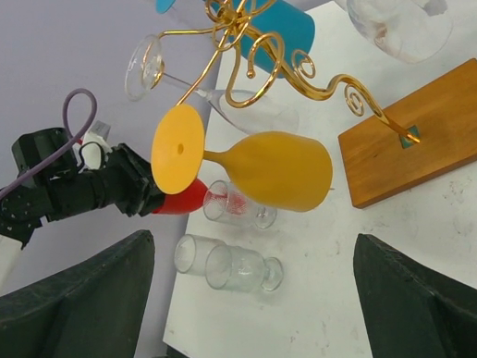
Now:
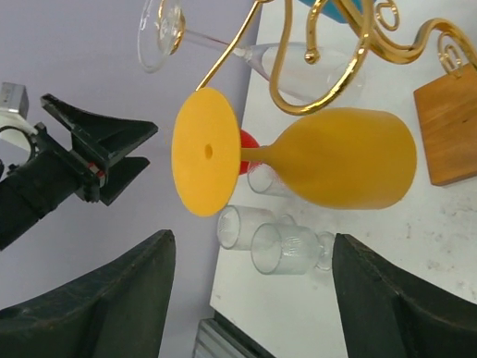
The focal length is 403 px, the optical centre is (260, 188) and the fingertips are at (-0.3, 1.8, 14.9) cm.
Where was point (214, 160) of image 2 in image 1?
[184, 154]
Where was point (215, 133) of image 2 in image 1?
[186, 135]
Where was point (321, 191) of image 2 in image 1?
[263, 187]
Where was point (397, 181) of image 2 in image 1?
[318, 185]
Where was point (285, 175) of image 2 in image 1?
[235, 174]
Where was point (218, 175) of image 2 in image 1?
[186, 165]
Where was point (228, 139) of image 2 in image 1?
[195, 137]
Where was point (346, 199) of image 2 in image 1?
[282, 197]
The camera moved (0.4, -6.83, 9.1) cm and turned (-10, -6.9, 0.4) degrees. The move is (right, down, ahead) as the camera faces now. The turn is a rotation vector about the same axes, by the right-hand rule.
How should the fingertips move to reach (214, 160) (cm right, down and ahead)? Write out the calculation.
Same point in image 1: (184, 154)
Lens distortion: small
Corrected for the turn = (184, 154) rotated by (10, 6.9, -0.4) degrees = (231, 83)
Shift in y = 83 - 160 = -77 px
Pixels from centre = 83 - 188 = -105 px
Depth = (focal length · move down - pixels from centre · move ahead) / shift = (403 · (-6.83) - (-105) · 9.1) / (-77) = (-2752.49 - (-955.5)) / (-77) = -1796.99 / (-77) = 23.3 cm
Right of the camera = (x - centre x) · depth / focal length = (214 - 260) · 23.3 / 403 = -2.7 cm
Down from the camera = (y - centre y) · depth / focal length = (160 - 188) · 23.3 / 403 = -1.6 cm
Offset = (right, down, depth) - fingertips = (-2.7, -1.6, 23.3) - (-0.3, 1.8, 14.9) = (-2.4, -3.4, 8.4) cm
Would closing now pinch that exact spot? no
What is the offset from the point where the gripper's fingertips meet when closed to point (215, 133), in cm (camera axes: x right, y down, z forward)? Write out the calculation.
Same point in image 1: (186, 135)
Lens distortion: small
Corrected for the turn = (186, 135) rotated by (10, 6.9, -0.4) degrees = (233, 63)
Shift in y = 63 - 133 = -70 px
Pixels from centre = 63 - 188 = -125 px
Depth = (focal length · move down - pixels from centre · move ahead) / shift = (403 · (-6.83) - (-125) · 9.1) / (-70) = (-2752.49 - (-1137.5)) / (-70) = -1614.99 / (-70) = 23.1 cm
Right of the camera = (x - centre x) · depth / focal length = (215 - 260) · 23.1 / 403 = -2.6 cm
Down from the camera = (y - centre y) · depth / focal length = (133 - 188) · 23.1 / 403 = -3.2 cm
Offset = (right, down, depth) - fingertips = (-2.6, -3.2, 23.1) - (-0.3, 1.8, 14.9) = (-2.3, -5.0, 8.2) cm
Would closing now pinch that exact spot? no
